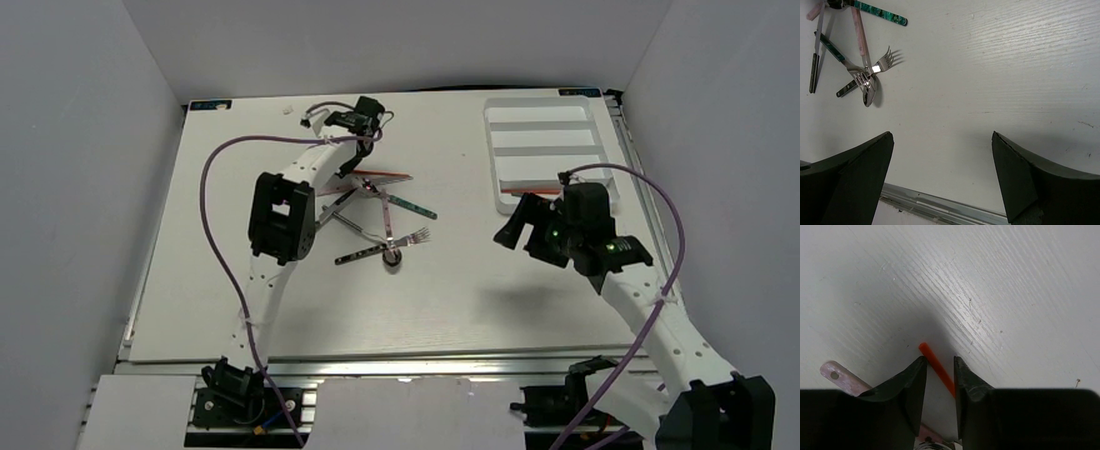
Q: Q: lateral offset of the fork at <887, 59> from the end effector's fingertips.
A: left by 108 mm
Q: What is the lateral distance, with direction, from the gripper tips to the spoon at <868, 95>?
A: left by 146 mm
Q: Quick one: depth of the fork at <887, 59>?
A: about 326 mm
